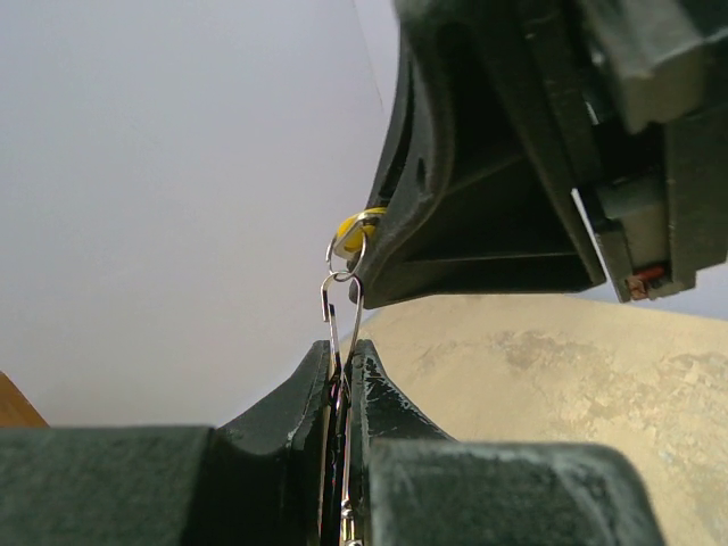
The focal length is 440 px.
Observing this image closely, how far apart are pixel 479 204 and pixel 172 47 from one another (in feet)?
1.99

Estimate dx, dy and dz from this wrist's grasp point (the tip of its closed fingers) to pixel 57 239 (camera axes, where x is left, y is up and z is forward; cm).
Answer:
(35.4, 6.8, 36.0)

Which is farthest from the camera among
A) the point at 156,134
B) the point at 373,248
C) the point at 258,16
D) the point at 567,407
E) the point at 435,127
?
the point at 258,16

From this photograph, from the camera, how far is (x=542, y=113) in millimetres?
63

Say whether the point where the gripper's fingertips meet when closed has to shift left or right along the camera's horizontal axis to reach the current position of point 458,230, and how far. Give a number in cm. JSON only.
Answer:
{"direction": "right", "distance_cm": 3.2}

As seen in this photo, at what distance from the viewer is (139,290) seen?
1.892 feet

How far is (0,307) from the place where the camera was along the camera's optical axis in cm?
48.0

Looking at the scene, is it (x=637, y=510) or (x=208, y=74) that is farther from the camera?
(x=208, y=74)

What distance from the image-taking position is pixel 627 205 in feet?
0.25

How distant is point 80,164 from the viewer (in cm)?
51.4

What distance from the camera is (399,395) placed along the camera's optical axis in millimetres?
98

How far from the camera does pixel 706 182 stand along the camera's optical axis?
6.6cm

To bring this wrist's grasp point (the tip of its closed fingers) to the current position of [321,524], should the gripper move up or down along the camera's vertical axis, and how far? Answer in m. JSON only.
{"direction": "down", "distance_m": 0.019}

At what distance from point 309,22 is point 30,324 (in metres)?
0.58

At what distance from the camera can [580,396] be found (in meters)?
0.54

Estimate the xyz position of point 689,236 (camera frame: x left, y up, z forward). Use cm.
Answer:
(-5.9, 0.8, 8.0)

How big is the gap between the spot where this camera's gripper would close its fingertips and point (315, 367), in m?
0.04

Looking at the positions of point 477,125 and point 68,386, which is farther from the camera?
point 68,386

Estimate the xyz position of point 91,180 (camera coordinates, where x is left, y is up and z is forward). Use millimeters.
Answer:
(333, 116, 524)

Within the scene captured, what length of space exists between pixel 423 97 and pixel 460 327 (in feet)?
2.26

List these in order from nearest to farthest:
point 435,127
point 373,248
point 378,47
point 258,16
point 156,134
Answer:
point 435,127, point 373,248, point 156,134, point 258,16, point 378,47

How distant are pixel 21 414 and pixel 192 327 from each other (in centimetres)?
27.4

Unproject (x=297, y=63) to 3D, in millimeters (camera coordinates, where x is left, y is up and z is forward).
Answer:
(115, 338, 696)

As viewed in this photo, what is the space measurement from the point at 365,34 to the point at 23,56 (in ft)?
1.69

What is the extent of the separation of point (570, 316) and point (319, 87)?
54.5 cm

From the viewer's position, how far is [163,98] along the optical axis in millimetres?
567

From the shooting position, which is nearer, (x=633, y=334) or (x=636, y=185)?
(x=636, y=185)
